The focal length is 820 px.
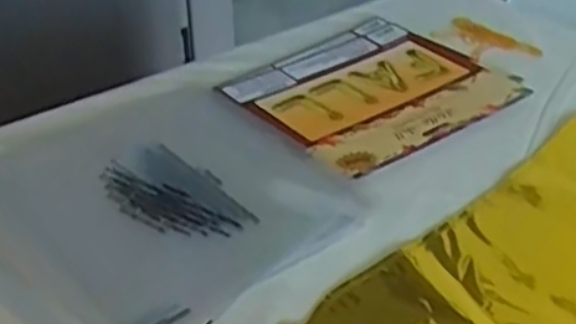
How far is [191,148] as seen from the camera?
0.590 m

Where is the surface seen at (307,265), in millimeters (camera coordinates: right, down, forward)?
(11, 61, 485)

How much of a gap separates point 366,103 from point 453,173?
11.1cm

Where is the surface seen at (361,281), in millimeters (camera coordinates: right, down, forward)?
(44, 70, 481)

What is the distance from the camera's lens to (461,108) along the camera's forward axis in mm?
635

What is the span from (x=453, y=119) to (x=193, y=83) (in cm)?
21.1

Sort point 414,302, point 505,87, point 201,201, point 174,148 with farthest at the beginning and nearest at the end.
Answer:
point 505,87 > point 174,148 > point 201,201 > point 414,302

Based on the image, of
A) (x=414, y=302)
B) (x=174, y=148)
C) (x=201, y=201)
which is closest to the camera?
(x=414, y=302)

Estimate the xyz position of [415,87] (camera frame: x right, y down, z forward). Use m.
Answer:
(0.104, -0.061, 0.667)

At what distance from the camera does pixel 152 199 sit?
53.7cm

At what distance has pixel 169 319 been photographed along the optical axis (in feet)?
1.436

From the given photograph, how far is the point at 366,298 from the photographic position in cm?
47.2

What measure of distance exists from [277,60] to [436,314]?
12.60 inches

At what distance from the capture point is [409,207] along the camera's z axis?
0.530m

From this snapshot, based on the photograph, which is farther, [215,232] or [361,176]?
[361,176]

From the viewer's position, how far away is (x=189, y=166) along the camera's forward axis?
0.566 meters

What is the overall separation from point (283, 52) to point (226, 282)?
11.98 inches

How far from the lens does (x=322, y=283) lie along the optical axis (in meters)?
0.474

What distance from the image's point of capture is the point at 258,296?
1.509 feet

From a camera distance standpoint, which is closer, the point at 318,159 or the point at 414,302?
the point at 414,302

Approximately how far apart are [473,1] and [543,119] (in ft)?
0.913

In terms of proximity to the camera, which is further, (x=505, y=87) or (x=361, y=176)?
(x=505, y=87)

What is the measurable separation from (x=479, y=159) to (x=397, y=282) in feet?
0.468
